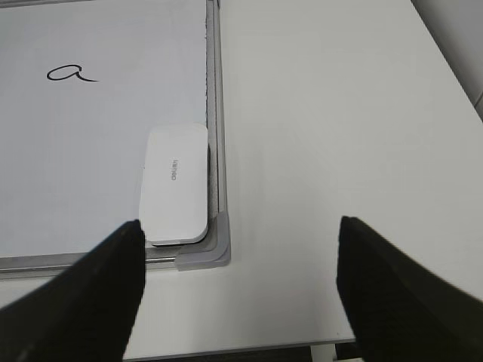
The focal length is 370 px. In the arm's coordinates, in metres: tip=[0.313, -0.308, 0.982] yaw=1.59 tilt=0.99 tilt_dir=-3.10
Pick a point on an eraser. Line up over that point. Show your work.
Eraser: at (176, 183)
Going straight down, the gripper lands at: (243, 338)
Error right in the image ≈ -0.059 m
Error up in the image ≈ 0.126 m
Image right, in the arm's axes = (cos(yaw), sin(yaw)) = (cos(1.59), sin(1.59)) = (-0.019, 1.000)
Image up, in the arm's axes = (-sin(yaw), cos(yaw)) = (-1.000, -0.019)
Move = error right * image right + error up * image up = -0.059 * (-0.019, 1.000) + 0.126 * (-1.000, -0.019) = (-0.125, -0.061) m
Goal = tip + move = (0.313, -0.308) + (-0.125, -0.061) = (0.188, -0.369) m
Distance to move = sqrt((-0.125)^2 + (-0.061)^2) = 0.139 m
Already lined up (within 0.02 m)? 0.139 >= 0.02, so no
